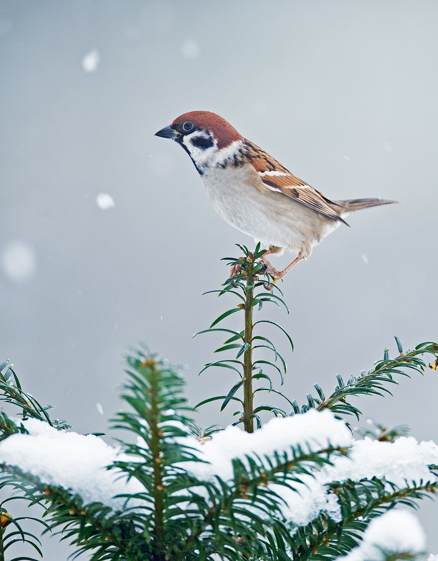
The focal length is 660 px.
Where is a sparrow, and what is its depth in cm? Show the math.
Location: (259, 188)
Endpoints: (172, 123), (323, 237)
Span in the image = √((323 − 172)² + (237 − 123)²) = 189 px
Real span ≈ 9.3 cm
Depth = focal length × real span / span in the image = 660 × 9.3 / 189 = 32.5 cm
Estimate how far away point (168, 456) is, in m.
0.169
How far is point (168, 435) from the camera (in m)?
0.171
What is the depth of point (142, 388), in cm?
16.6
